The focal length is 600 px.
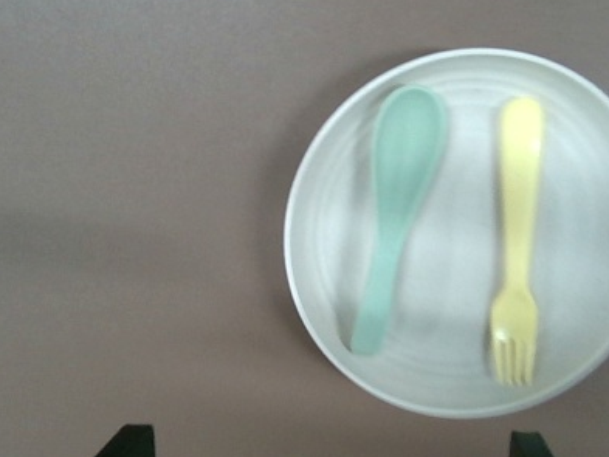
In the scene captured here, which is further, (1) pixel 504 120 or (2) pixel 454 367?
(2) pixel 454 367

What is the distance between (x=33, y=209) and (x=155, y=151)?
0.07 m

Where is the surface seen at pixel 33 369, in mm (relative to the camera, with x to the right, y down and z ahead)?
(-153, 80, 357)

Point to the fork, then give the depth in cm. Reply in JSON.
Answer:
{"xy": [521, 240], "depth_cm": 32.2}

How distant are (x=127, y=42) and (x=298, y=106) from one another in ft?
0.30

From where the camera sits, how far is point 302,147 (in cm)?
32.5

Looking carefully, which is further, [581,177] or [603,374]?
[603,374]

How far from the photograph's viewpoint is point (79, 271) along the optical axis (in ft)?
1.13

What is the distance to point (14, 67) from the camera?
12.61 inches

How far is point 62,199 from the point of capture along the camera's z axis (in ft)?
1.10

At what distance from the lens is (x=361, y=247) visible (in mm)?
333

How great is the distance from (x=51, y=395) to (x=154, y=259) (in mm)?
103

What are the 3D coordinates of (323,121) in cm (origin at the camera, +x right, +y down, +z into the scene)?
(1.1, -5.7, 32.2)

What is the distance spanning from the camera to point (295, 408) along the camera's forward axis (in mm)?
359

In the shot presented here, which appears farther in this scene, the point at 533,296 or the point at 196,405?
the point at 196,405

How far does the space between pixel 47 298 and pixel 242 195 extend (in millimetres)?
123

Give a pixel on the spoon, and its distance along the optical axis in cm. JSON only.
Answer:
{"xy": [397, 208], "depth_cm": 31.9}

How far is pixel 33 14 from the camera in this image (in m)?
0.31

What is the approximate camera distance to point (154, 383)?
357 mm

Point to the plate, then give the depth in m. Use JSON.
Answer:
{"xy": [606, 214], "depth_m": 0.321}
